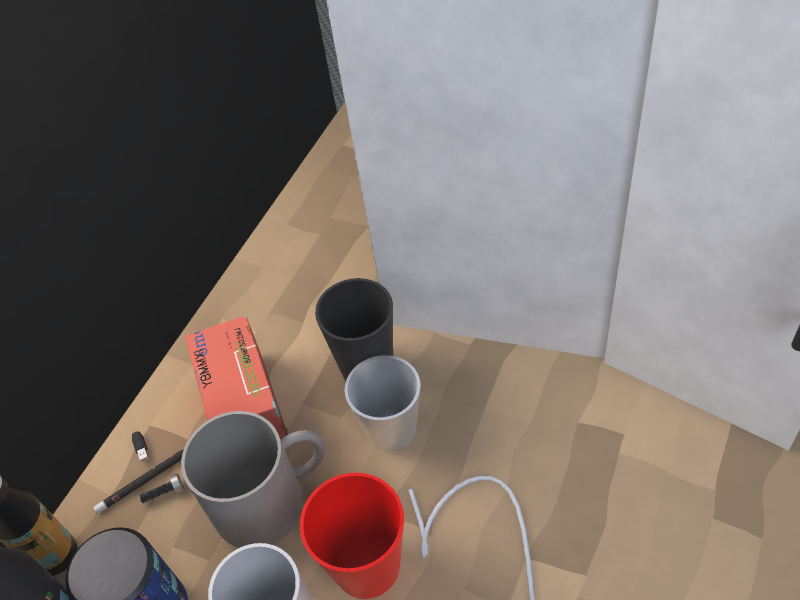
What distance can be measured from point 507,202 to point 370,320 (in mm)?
218

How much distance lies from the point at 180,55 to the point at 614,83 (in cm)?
85.2

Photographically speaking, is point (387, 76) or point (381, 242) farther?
point (381, 242)

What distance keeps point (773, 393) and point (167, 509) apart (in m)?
0.591

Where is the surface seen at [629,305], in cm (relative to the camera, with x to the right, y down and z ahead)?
(21.8, 0.5, 83.9)

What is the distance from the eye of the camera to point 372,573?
0.737 metres

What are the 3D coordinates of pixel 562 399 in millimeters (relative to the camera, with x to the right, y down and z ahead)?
(168, 103, 914)

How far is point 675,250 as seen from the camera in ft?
2.460

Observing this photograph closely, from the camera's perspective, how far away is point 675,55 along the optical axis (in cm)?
61.4

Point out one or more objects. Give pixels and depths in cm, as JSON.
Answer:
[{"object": "box", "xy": [233, 372], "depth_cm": 88.1}, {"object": "mug", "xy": [239, 468], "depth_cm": 89.1}]

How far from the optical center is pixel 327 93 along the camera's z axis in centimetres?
179.7

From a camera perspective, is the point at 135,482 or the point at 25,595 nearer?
the point at 25,595

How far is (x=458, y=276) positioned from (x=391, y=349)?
102 mm

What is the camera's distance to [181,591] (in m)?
0.801

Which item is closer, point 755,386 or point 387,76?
point 387,76

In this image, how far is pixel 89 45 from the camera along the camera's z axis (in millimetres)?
1148

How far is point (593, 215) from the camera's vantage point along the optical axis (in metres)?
0.777

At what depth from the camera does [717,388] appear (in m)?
0.849
